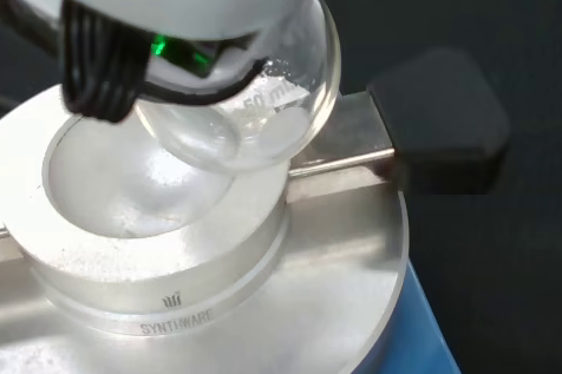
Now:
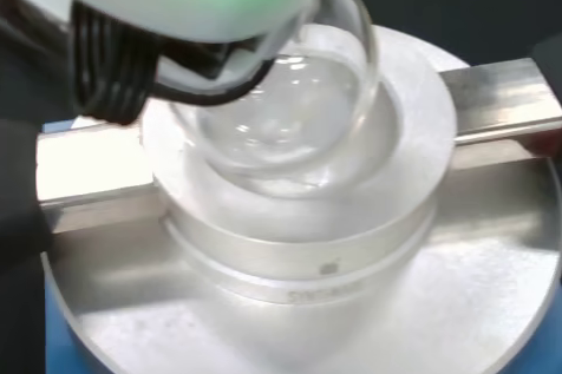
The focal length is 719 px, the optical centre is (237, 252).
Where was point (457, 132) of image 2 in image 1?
[291, 167]
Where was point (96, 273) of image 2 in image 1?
out of view
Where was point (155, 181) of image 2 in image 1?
[4, 226]
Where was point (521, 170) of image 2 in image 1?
[370, 196]
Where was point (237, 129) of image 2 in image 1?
[81, 173]
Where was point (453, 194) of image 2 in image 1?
[305, 220]
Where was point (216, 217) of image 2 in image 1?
[59, 258]
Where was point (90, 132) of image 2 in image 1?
out of view
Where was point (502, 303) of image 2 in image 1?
[343, 323]
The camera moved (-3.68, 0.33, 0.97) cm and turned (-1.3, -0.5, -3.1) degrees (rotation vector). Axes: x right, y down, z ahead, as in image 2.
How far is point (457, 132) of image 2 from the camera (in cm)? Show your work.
Same point in image 1: (291, 167)
Lens distortion: small
With the camera's turn undone = (291, 167) rotated by (1.3, 0.5, 3.1) degrees = (302, 154)
Disparity in x = 302 − 457 = -155 px
Pixels from centre = 302 − 237 = 65 px
Depth = (focal length × move right − pixels from centre × move ahead) ÷ disparity = (719 × (-3.68) − 65 × 0.97) ÷ (-155) = (-2645.92 − 63.05) ÷ (-155) = -2708.97 ÷ (-155) = 17.5 cm
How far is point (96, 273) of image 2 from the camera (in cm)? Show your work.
Same point in image 1: out of view, so can't triangulate
Depth ≈ 18.8 cm
